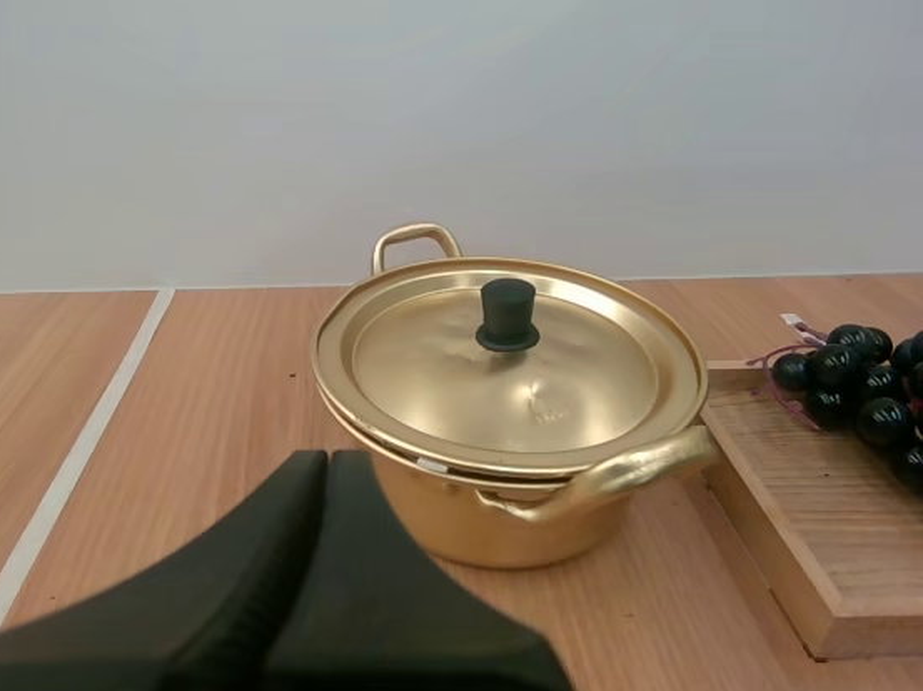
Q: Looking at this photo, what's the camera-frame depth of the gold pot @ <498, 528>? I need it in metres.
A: 0.250 m
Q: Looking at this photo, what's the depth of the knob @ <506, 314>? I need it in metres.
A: 0.276 m
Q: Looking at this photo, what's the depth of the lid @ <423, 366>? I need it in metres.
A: 0.278 m
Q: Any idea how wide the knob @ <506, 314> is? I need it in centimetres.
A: 2.1 cm
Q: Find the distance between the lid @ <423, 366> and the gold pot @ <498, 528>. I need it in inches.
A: 2.9 in
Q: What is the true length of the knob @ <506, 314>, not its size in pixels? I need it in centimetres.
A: 3.2 cm
